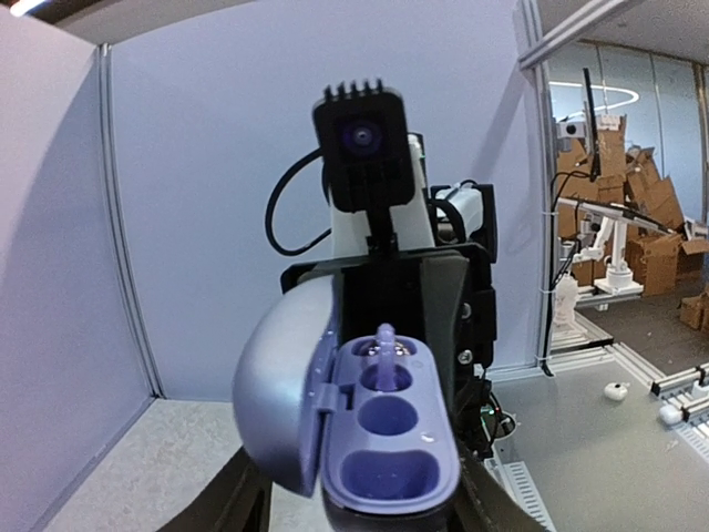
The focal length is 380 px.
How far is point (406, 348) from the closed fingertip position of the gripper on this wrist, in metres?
0.033

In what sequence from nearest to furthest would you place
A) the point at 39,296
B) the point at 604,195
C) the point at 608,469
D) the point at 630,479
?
the point at 630,479 < the point at 608,469 < the point at 39,296 < the point at 604,195

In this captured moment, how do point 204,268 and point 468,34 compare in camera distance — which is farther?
point 204,268

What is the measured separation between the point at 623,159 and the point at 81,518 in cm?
449.9

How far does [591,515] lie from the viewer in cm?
39.0

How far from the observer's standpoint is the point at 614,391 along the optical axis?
640 mm

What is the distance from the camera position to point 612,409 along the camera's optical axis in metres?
0.613

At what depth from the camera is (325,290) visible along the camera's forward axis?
0.085 meters

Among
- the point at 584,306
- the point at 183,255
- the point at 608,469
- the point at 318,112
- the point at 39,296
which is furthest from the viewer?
the point at 584,306

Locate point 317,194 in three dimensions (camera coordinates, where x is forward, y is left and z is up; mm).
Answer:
(804, 73, 143)

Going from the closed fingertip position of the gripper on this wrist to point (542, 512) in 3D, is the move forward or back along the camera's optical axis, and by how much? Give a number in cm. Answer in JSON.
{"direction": "forward", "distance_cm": 33.4}

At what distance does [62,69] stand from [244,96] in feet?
1.468

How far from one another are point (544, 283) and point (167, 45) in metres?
1.059

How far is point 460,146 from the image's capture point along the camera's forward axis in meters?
0.756

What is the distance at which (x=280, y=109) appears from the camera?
2.500 feet

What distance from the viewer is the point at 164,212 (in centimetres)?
82.5

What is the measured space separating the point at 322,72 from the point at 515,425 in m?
0.826

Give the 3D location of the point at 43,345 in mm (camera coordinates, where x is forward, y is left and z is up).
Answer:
(551, 596, -163)

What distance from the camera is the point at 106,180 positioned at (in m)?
0.794

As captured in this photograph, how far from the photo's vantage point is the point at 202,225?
827mm

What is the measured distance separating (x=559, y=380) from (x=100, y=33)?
129.18 inches

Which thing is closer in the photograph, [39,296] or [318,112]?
[318,112]

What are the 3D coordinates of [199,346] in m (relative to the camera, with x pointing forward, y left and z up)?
(0.895, 0.386, -0.218)

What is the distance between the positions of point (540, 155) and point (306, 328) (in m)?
0.836

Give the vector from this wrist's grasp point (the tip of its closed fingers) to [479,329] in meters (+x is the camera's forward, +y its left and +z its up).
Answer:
(0.081, -0.061, 0.019)

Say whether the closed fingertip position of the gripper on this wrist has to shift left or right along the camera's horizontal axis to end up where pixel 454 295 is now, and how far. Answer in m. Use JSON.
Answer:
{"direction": "right", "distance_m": 0.036}

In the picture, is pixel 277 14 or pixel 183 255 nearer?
pixel 277 14
